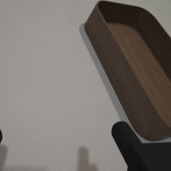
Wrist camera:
### Estimate the straight-line distance from the gripper tips to the tray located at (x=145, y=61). Round it.
28 cm

